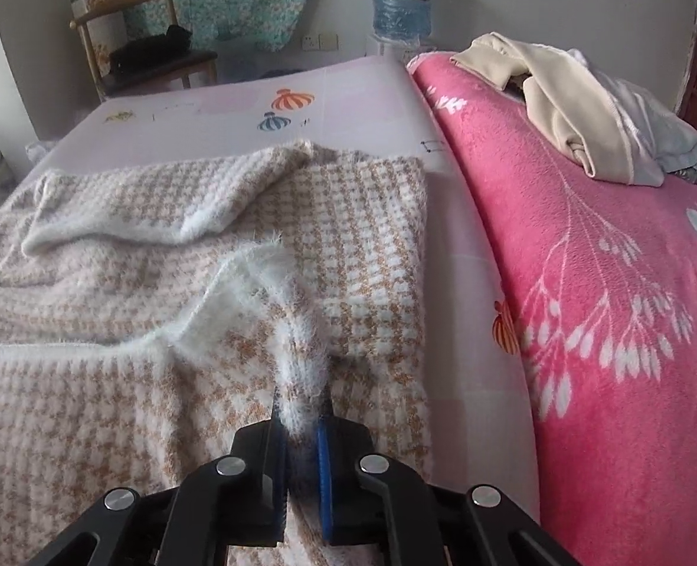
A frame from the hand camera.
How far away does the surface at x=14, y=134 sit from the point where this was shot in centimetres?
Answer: about 96.6cm
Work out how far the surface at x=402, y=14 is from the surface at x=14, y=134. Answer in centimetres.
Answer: about 172.7cm
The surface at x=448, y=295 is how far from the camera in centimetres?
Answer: about 22.8cm
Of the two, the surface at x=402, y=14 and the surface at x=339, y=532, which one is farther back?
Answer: the surface at x=402, y=14
